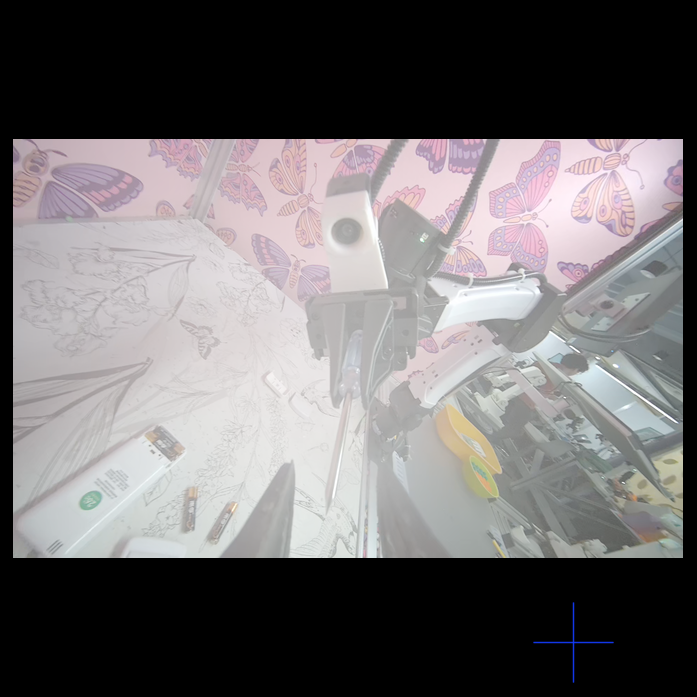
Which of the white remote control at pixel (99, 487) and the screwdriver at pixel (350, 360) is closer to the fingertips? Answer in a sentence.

It's the screwdriver.

